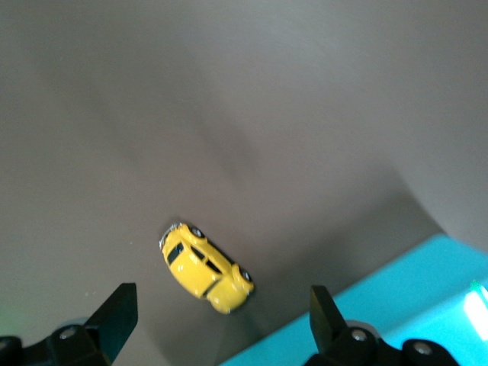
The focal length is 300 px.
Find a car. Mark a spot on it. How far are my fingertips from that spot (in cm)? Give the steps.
Where the fingertips would meet: at (226, 291), depth ≈ 16.4 cm
Car: at (205, 268), depth ≈ 29.1 cm
Ahead = object depth − fingertip depth = 29.1 − 16.4 = 12.7 cm
Right of the fingertips ≈ -2.9 cm
Down from the fingertips ≈ 2.4 cm
Straight-line distance = √(ahead² + right² + down²) = √(12.7² + (-2.9)² + 2.4²) = 13.2 cm
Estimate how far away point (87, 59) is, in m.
0.311
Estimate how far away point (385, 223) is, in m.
0.283
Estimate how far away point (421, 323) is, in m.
0.194
